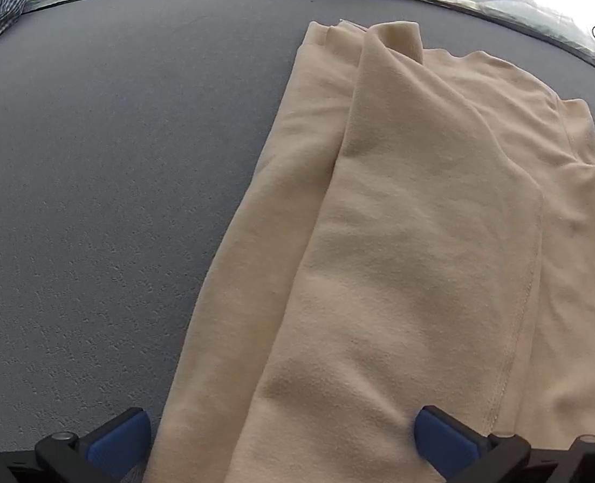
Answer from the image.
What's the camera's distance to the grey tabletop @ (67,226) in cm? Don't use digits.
Seventeen centimetres.
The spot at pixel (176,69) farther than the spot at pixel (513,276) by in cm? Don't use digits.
Eleven centimetres.
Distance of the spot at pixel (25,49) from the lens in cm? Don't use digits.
Thirty-four centimetres.
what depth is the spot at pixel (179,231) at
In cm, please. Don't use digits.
Seventeen centimetres.
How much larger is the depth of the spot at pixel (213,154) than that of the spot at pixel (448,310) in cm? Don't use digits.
Six centimetres.
